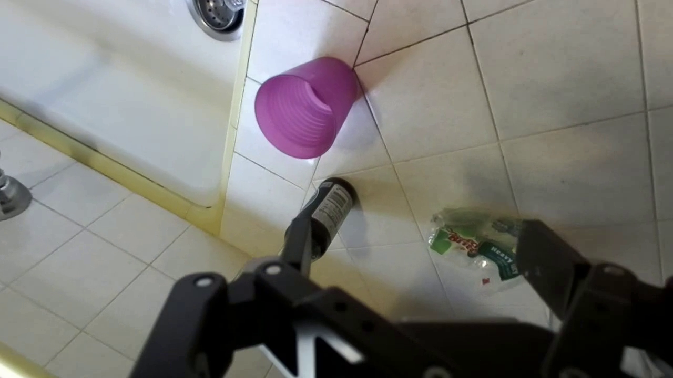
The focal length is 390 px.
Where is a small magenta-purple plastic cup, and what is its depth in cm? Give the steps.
Location: (305, 98)
Edge pixels: (264, 82), (343, 122)
Apparent size = √((343 - 264)² + (122 - 82)²) = 89 px
Physical size ≈ 7.1 cm
Depth = focal length · physical size / apparent size = 390 · 7.1 / 89 = 31.1 cm
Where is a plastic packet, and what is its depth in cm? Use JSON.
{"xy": [475, 234], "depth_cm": 39.6}
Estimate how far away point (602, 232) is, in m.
0.365
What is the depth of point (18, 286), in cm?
46.9
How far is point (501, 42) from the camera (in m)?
0.307
